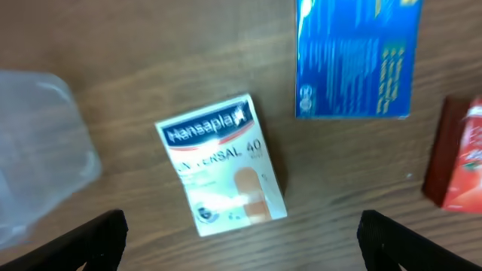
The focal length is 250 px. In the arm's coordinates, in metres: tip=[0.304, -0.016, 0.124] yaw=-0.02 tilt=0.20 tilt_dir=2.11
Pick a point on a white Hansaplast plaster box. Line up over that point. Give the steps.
White Hansaplast plaster box: at (222, 161)
Going straight down, the gripper lands at: (253, 147)
Offset right in the picture ≈ -0.024 m
Offset up in the picture ≈ -0.012 m
Picture right, in the arm's axes = (cos(yaw), sin(yaw)) = (cos(-0.02), sin(-0.02)) = (1.000, -0.020)
Picture up, in the arm's axes = (-sin(yaw), cos(yaw)) = (0.020, 1.000)
Move = offset right × picture right + offset up × picture up = -0.024 × (1.000, -0.020) + (-0.012) × (0.020, 1.000) = (-0.024, -0.012) m
New position = tip + move = (0.304, -0.016) + (-0.024, -0.012) = (0.280, -0.028) m
Distance to move = √((-0.024)² + (-0.012)²) = 0.027 m
Already lined up (within 0.02 m)? 0.027 ≥ 0.02, so no
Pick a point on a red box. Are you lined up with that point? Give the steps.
Red box: at (459, 159)
Going straight down, the gripper lands at: (253, 147)
Offset right in the picture ≈ 0.152 m
Offset up in the picture ≈ -0.003 m
Picture right, in the arm's axes = (cos(yaw), sin(yaw)) = (cos(-0.02), sin(-0.02)) = (1.000, -0.020)
Picture up, in the arm's axes = (-sin(yaw), cos(yaw)) = (0.020, 1.000)
Move = offset right × picture right + offset up × picture up = 0.152 × (1.000, -0.020) + (-0.003) × (0.020, 1.000) = (0.152, -0.006) m
New position = tip + move = (0.304, -0.016) + (0.152, -0.006) = (0.456, -0.022) m
Distance to move = √(0.152² + (-0.006)²) = 0.152 m
Lined up (within 0.02 m)? 0.152 ≥ 0.02, so no
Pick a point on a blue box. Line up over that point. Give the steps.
Blue box: at (354, 56)
Going straight down, the gripper lands at: (253, 147)
Offset right in the picture ≈ 0.071 m
Offset up in the picture ≈ 0.068 m
Picture right, in the arm's axes = (cos(yaw), sin(yaw)) = (cos(-0.02), sin(-0.02)) = (1.000, -0.020)
Picture up, in the arm's axes = (-sin(yaw), cos(yaw)) = (0.020, 1.000)
Move = offset right × picture right + offset up × picture up = 0.071 × (1.000, -0.020) + 0.068 × (0.020, 1.000) = (0.072, 0.067) m
New position = tip + move = (0.304, -0.016) + (0.072, 0.067) = (0.376, 0.051) m
Distance to move = √(0.072² + 0.067²) = 0.098 m
Already lined up (within 0.02 m)? 0.098 ≥ 0.02, so no
